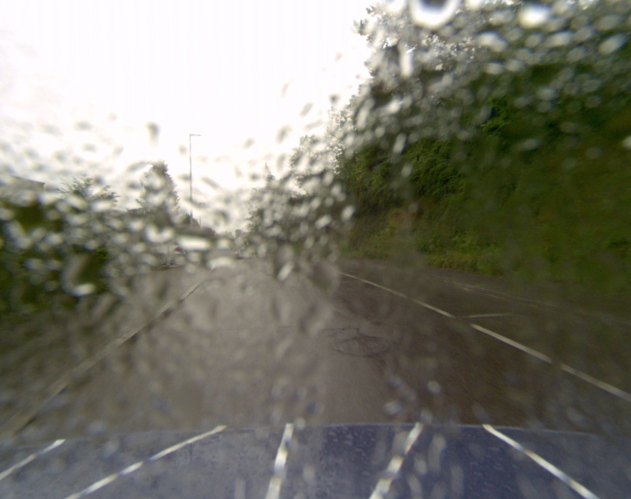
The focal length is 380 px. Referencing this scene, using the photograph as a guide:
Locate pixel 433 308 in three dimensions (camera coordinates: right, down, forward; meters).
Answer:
(2.43, 1.21, 8.28)

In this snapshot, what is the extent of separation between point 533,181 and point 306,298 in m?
7.27

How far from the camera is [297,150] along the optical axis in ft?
171

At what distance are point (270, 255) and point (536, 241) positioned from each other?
165ft

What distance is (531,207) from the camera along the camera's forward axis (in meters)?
11.6

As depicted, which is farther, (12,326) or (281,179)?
(281,179)

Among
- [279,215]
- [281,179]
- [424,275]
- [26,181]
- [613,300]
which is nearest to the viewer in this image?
[613,300]

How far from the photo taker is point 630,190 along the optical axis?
8.46 meters

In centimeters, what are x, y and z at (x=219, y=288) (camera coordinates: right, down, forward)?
(-302, 120, 1182)

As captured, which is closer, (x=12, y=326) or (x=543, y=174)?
(x=12, y=326)

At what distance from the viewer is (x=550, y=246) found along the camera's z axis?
991cm

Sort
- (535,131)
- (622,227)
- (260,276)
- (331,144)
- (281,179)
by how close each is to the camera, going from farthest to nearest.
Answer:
1. (281,179)
2. (331,144)
3. (260,276)
4. (535,131)
5. (622,227)

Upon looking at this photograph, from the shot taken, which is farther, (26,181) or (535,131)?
(26,181)

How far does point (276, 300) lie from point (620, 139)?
28.5ft

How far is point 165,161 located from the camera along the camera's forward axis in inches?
1001

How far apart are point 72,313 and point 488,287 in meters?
9.74

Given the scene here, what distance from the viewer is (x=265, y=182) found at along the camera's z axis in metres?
58.2

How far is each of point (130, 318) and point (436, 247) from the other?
38.4 ft

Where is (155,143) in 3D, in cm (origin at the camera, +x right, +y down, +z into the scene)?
(-1083, -713, 2485)

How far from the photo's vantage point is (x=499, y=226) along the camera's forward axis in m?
12.1

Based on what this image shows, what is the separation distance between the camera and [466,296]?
963 centimetres

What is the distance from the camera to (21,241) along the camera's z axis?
6.45 metres

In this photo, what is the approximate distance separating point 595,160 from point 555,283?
3.19m
